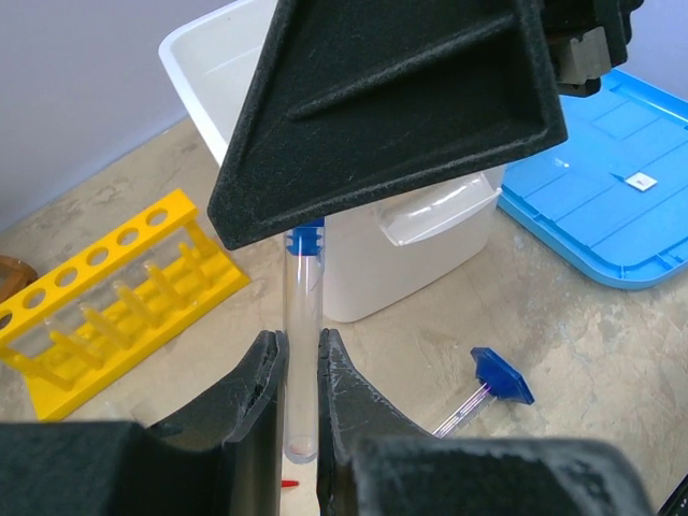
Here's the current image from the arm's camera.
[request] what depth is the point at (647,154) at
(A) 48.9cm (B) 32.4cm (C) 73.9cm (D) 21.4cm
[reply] A
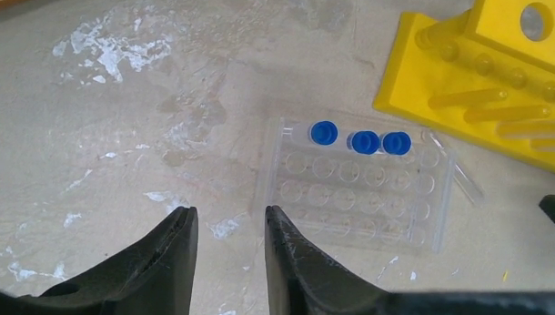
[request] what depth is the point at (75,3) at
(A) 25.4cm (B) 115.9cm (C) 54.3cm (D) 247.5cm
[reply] A
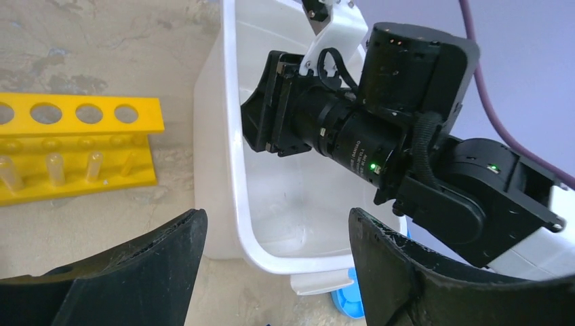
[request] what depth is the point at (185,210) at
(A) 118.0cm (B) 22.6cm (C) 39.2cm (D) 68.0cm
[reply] C
